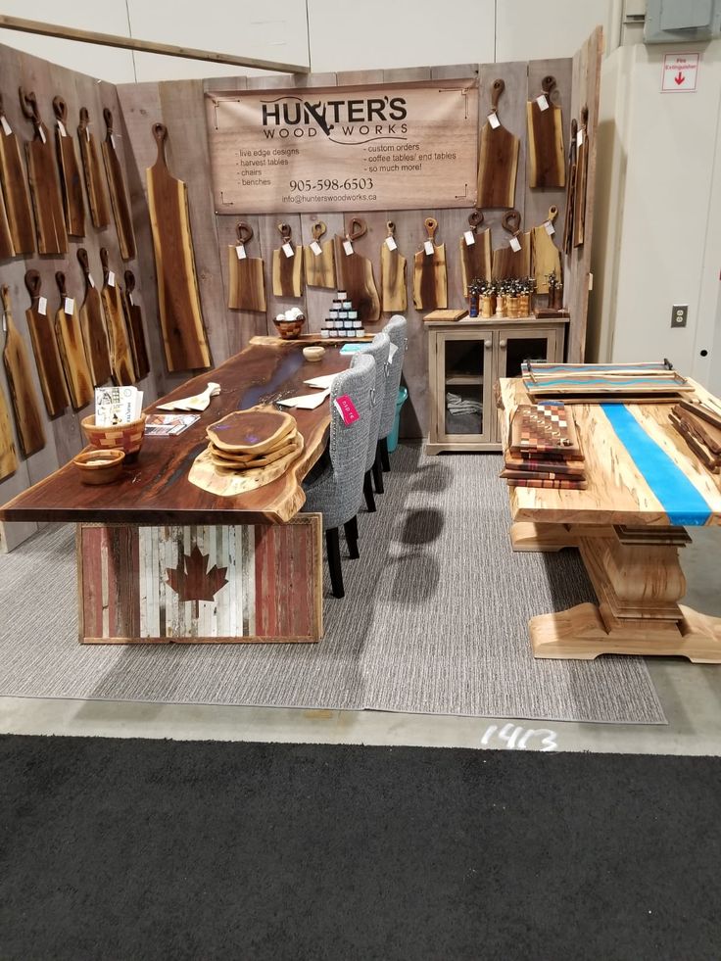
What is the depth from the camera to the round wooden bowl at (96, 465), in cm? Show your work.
Edge pixels: (73, 461), (124, 461)
True size across the view ≈ 14.3 cm
Apparent size = 124 − 73 = 51 px
Focal length ≈ 740 px
Distance from the camera = focal length × true size ÷ apparent size = 740 × 14.3 ÷ 51 = 207.5 cm
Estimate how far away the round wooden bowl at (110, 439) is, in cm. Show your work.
Edge pixels: (83, 433), (145, 433)
True size across the view ≈ 17.8 cm
Apparent size = 145 − 83 = 62 px
Distance from the camera = focal length × true size ÷ apparent size = 740 × 17.8 ÷ 62 = 212.5 cm
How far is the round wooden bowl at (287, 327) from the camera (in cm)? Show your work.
Edge pixels: (273, 321), (305, 321)
True size across the view ≈ 17.4 cm
Apparent size = 305 − 273 = 32 px
Distance from the camera = focal length × true size ÷ apparent size = 740 × 17.4 ÷ 32 = 402.4 cm
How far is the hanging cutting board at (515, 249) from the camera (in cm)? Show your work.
Edge pixels: (512, 210), (511, 280)
True size across the view ≈ 40.1 cm
Apparent size = √((512 − 511)² + (280 − 210)²) = 70 px
Distance from the camera = focal length × true size ÷ apparent size = 740 × 40.1 ÷ 70 = 423.9 cm
